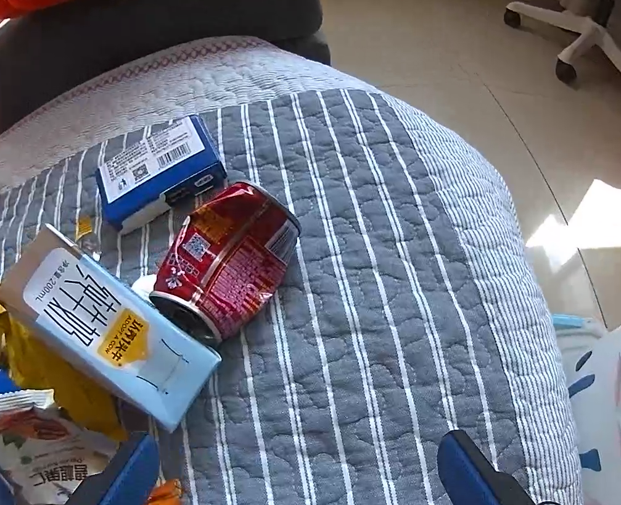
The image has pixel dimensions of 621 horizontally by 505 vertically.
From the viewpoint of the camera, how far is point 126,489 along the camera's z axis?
7.4 centimetres

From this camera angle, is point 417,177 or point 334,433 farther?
point 417,177

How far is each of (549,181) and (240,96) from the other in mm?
597

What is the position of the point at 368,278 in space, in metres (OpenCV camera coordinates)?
(0.035, 0.015, 0.229)

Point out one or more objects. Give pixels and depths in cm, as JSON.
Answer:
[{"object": "snack packet", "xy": [45, 454], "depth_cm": 15.3}, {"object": "blue box", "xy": [159, 166], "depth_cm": 25.5}, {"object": "carton", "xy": [106, 330], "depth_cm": 16.2}, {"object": "crushed red can", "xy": [230, 262], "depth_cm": 20.7}]

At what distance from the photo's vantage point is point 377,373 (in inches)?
7.92

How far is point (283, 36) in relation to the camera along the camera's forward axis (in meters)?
0.411

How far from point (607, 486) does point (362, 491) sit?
0.560 feet

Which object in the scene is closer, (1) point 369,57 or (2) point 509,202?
(2) point 509,202

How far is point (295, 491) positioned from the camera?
0.562ft

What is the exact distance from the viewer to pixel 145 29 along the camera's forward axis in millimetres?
358

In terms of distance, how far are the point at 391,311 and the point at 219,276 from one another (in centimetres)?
10.0

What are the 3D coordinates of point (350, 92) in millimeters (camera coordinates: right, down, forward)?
(35, -141, 311)

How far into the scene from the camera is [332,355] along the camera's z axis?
208mm

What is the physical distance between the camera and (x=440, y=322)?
8.28 inches

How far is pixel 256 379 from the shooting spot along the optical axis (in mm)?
201

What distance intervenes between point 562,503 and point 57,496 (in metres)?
0.307

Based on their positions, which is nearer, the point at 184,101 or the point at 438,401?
the point at 438,401
